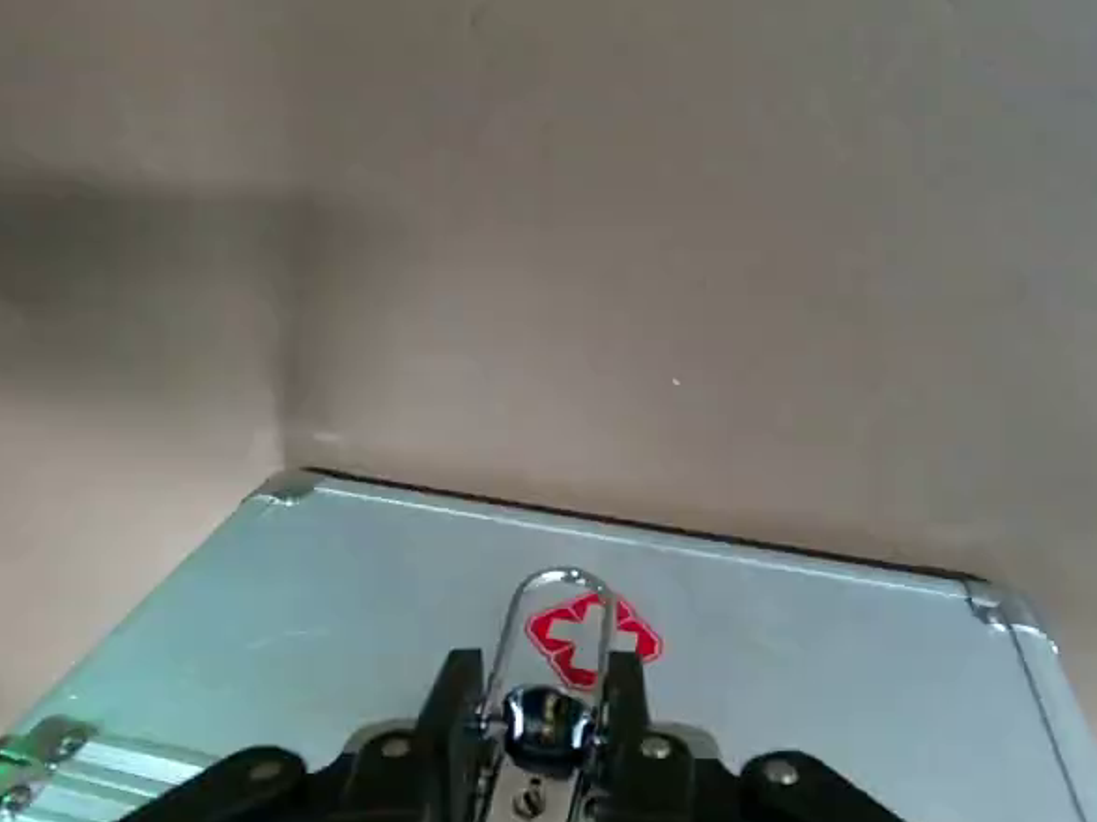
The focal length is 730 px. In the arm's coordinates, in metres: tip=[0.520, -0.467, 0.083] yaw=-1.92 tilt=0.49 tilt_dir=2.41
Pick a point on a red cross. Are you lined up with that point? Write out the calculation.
Red cross: at (591, 637)
Going straight down, the gripper lands at: (548, 690)
Error right in the picture ≈ 0.003 m
Error up in the picture ≈ -0.012 m (measured in the arm's xy plane; from this camera angle, the point appears above the landing spot)
Picture right, in the arm's axes = (cos(yaw), sin(yaw)) = (cos(-1.92), sin(-1.92)) = (-0.342, -0.940)
Picture up, in the arm's axes = (-sin(yaw), cos(yaw)) = (0.940, -0.342)
Move = error right × picture right + error up × picture up = 0.003 × (-0.342, -0.940) + (-0.012) × (0.940, -0.342) = (-0.012, 0.001) m
New position = tip + move = (0.520, -0.467) + (-0.012, 0.001) = (0.508, -0.466) m
Length of the move = √((-0.012)² + 0.001²) = 0.012 m
Lined up (within 0.02 m)? 0.012 < 0.02, so yes
